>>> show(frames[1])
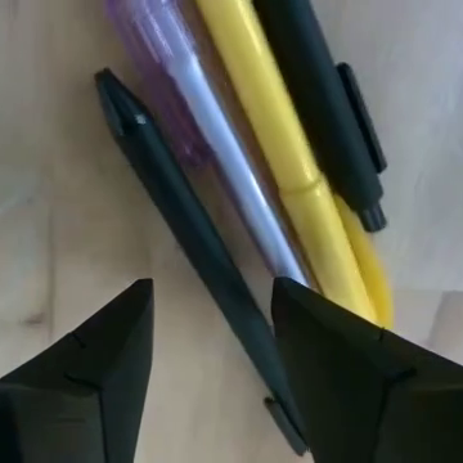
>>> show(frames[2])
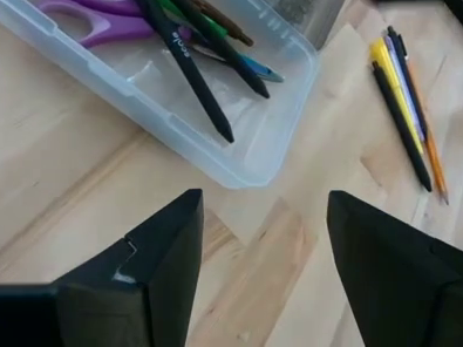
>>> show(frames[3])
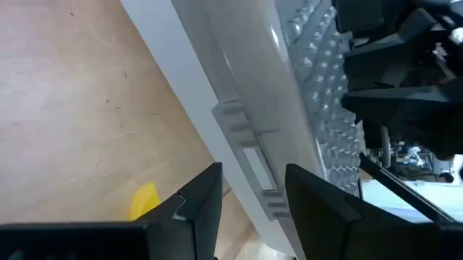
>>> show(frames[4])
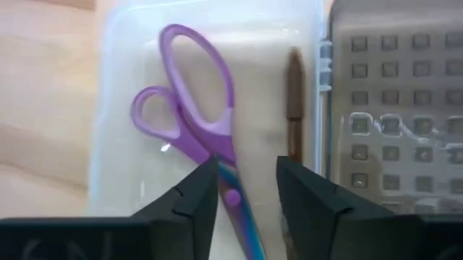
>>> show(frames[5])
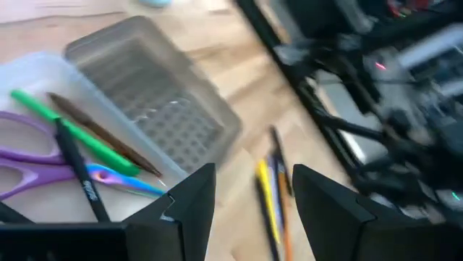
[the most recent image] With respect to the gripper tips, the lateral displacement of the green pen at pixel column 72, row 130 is 0.17 m left.
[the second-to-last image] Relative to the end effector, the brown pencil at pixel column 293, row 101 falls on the right.
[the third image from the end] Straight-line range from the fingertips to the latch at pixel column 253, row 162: 0.02 m.
